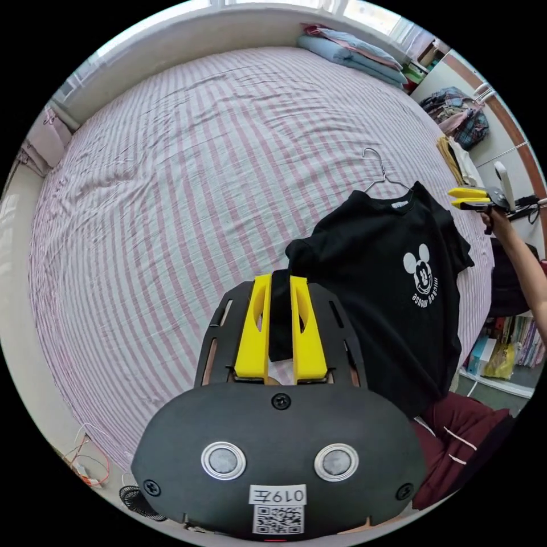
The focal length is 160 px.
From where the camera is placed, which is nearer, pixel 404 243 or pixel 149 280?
pixel 149 280

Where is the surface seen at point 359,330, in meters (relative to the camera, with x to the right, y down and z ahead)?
(0.176, 0.113, 0.306)

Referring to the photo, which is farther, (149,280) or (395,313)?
(395,313)

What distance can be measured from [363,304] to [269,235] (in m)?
0.243

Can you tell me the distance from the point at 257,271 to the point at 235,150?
287 millimetres

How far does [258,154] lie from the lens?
302mm

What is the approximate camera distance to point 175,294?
0.282 m

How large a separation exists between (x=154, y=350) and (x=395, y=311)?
1.852 ft

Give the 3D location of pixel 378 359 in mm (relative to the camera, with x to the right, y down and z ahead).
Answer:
(244, 196, 312)

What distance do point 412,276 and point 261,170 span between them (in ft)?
1.473

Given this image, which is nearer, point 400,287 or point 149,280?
point 149,280

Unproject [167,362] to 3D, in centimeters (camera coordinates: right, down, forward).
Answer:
(-23.8, 18.3, 27.4)

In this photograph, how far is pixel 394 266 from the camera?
12.75 inches

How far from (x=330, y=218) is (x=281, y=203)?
4.21 inches

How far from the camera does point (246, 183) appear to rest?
29.9 centimetres

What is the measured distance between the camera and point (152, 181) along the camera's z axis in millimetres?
278

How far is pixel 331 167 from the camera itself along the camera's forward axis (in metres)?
0.320

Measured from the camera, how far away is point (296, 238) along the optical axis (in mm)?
312

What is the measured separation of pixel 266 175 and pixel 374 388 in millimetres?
575

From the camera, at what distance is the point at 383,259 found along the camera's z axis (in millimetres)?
321

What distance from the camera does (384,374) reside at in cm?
31.3
